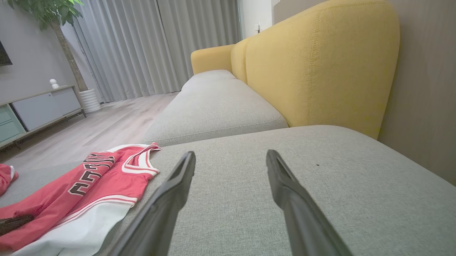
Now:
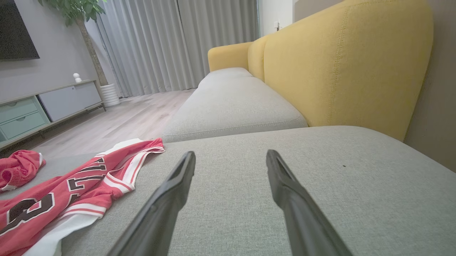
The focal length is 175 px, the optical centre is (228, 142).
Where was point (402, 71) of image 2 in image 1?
[372, 71]
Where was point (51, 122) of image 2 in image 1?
[27, 131]
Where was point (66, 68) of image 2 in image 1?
[41, 73]
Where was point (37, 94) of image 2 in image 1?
[10, 103]
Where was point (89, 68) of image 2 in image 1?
[66, 74]
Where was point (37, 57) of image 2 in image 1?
[10, 63]
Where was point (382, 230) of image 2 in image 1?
[351, 226]
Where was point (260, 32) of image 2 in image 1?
[242, 34]
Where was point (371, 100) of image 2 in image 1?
[345, 100]
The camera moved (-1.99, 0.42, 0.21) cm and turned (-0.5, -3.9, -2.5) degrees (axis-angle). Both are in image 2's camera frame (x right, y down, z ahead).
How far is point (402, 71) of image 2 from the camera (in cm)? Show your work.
Match in image 1: (372, 71)
Lens distortion: too large to triangulate
Depth ≈ 48.4 cm
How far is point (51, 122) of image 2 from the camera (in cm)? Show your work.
Match in image 1: (27, 131)
Lens distortion: too large to triangulate
Depth ≈ 193.0 cm
